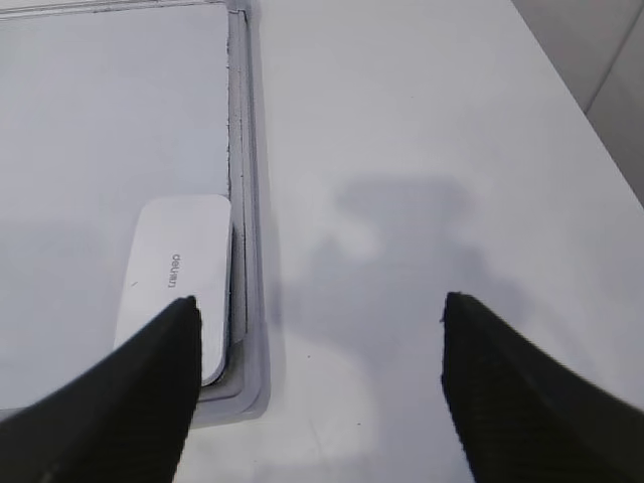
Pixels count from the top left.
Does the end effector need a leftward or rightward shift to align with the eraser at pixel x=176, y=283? Left for the eraser at pixel x=176, y=283.
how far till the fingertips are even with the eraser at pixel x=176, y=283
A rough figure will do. About 16 centimeters, forward only.
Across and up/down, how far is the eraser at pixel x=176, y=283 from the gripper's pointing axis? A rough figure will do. Move 8 centimeters left and 8 centimeters down.
